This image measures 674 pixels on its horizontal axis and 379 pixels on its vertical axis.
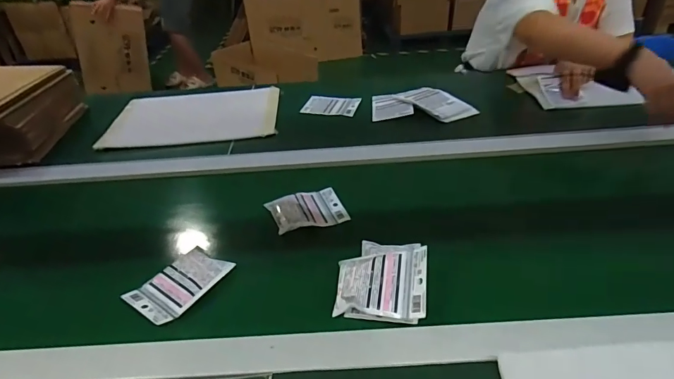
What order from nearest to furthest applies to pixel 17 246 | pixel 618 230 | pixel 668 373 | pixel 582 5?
pixel 668 373 → pixel 17 246 → pixel 618 230 → pixel 582 5

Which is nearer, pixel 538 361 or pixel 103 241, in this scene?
pixel 538 361

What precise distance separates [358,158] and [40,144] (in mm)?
697

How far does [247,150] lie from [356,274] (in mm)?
455

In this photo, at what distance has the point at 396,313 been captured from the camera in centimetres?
53.3

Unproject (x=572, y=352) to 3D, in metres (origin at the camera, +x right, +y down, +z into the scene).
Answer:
(0.272, 0.188, 0.477)

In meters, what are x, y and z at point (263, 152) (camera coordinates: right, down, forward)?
(-0.160, -0.081, 0.902)

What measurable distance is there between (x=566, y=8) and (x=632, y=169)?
456mm

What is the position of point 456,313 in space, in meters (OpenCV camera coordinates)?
(0.234, 0.244, 0.812)

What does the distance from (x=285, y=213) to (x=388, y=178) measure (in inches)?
10.72

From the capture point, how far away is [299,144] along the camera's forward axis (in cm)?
93.1

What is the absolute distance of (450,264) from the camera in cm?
84.1

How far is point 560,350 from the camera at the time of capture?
48.0 centimetres

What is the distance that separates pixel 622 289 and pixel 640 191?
0.764 ft

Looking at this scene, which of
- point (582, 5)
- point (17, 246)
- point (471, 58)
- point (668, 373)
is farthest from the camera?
point (471, 58)

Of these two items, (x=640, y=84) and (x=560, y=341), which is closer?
(x=560, y=341)

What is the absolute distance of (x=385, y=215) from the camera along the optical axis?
0.884 metres

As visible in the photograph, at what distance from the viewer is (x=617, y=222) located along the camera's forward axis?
0.975 m

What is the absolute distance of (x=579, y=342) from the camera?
48.3cm

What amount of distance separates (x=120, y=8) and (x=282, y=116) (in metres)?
2.075

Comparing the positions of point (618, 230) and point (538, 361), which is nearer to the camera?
point (538, 361)

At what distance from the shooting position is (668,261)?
2.998 ft

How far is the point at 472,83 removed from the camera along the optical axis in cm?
137.7
